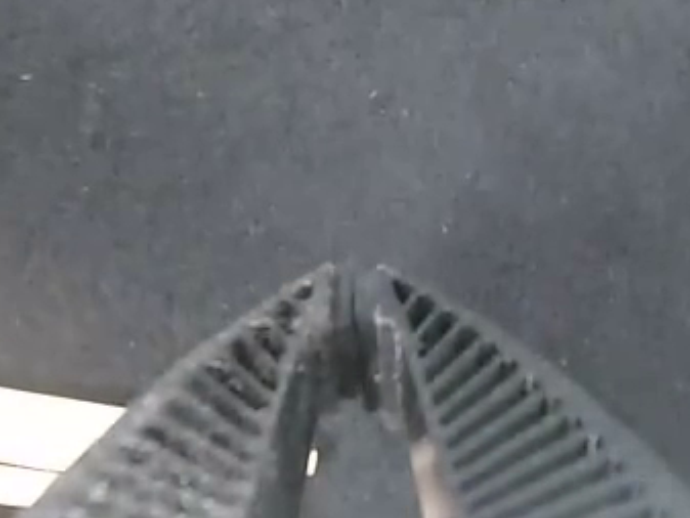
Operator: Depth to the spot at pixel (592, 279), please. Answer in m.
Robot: 0.159 m, roughly.
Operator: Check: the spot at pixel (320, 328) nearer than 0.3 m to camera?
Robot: Yes
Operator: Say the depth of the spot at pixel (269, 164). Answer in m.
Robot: 0.166 m, roughly.
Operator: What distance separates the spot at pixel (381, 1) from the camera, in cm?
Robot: Looks like 16.7 cm.
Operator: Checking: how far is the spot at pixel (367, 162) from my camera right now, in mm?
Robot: That's 165 mm.
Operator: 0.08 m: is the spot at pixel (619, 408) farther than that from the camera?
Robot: Yes
